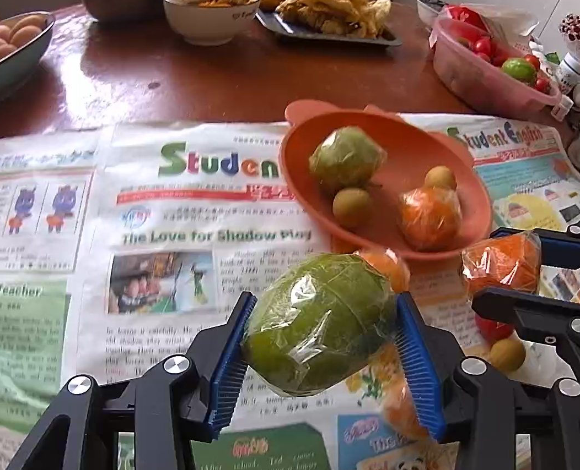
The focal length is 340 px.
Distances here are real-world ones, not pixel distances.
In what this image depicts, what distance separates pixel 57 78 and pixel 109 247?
0.794 feet

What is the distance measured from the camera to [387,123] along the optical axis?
25.9 centimetres

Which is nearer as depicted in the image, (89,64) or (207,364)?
(207,364)

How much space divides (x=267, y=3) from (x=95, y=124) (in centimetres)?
34.8

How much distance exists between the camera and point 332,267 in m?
0.102

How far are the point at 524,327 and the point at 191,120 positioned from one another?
263 mm

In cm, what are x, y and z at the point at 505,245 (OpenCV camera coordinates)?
(9.7, 0.6, 13.2)

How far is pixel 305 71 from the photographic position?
0.335 meters

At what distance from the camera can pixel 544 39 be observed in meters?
0.617

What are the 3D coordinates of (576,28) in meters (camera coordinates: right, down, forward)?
(0.614, -0.451, 0.435)

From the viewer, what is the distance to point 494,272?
0.128 m

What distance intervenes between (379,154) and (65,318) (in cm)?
21.3

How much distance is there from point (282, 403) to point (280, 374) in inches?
2.95

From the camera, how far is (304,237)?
0.680 ft

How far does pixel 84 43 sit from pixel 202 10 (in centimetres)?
17.6

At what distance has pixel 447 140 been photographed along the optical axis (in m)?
0.258

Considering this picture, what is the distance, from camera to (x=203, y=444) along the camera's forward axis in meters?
0.131

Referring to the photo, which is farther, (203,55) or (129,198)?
(203,55)

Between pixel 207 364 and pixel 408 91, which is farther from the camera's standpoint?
pixel 408 91

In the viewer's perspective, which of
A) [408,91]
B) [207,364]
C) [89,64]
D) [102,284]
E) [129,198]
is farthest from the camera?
[408,91]

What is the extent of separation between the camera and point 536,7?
59.1 centimetres

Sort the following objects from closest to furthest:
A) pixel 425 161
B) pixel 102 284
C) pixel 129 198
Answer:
pixel 102 284, pixel 129 198, pixel 425 161

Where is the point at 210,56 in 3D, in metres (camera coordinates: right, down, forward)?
(-0.090, -0.191, 0.325)
